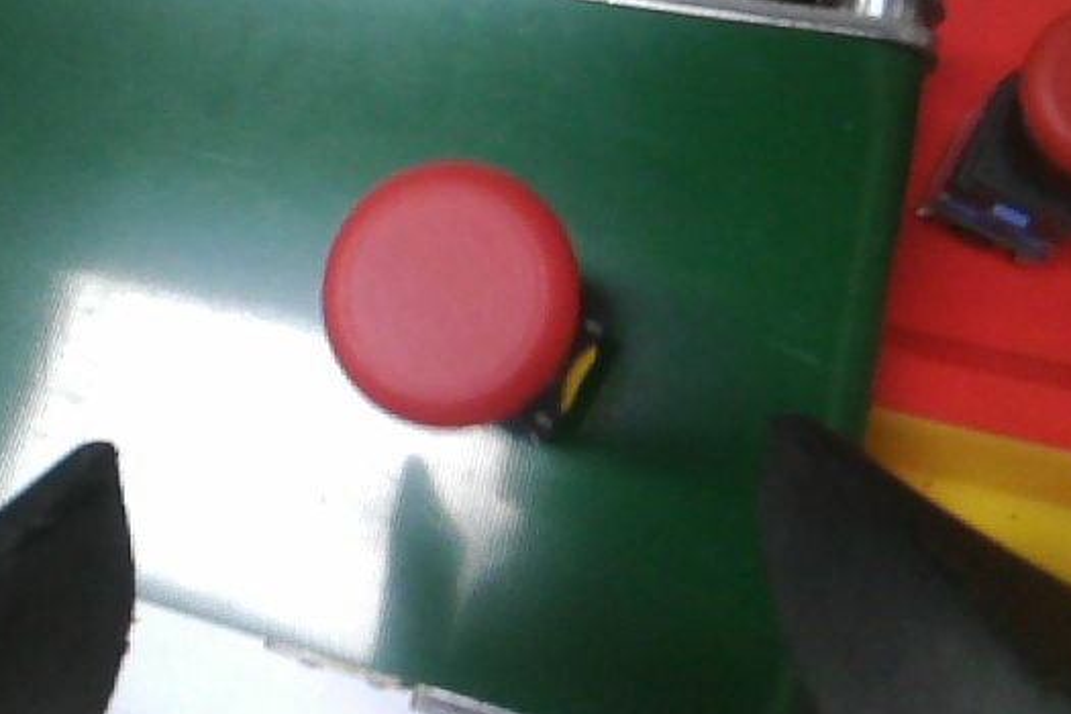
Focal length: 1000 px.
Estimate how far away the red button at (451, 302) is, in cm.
13.3
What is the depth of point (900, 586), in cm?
8.4
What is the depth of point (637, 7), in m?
0.225
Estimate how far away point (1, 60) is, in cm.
24.8
